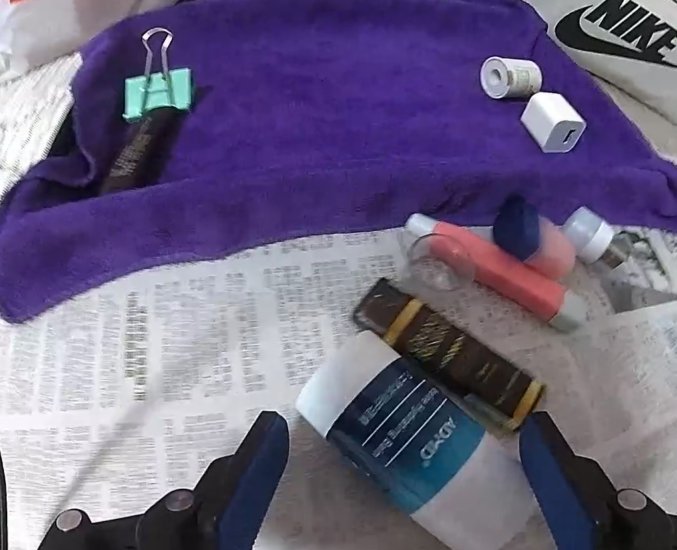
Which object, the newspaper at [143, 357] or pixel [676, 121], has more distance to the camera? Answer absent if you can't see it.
Pixel [676, 121]

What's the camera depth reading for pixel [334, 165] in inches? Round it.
6 inches

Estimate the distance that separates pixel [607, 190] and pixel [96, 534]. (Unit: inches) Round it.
9 inches

